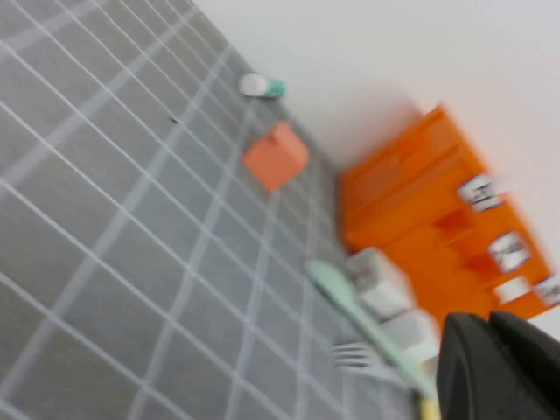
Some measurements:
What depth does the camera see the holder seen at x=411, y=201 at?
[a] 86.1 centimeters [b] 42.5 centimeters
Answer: b
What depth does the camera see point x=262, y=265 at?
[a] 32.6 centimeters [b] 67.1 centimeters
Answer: a
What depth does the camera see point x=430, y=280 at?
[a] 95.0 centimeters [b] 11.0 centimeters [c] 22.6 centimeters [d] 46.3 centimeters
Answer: d
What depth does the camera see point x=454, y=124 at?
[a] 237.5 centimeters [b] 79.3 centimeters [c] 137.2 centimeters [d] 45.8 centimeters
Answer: d
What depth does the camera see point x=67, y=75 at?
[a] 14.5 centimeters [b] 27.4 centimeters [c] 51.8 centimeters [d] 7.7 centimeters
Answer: b
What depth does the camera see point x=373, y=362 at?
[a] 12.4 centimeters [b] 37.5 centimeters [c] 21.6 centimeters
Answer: b
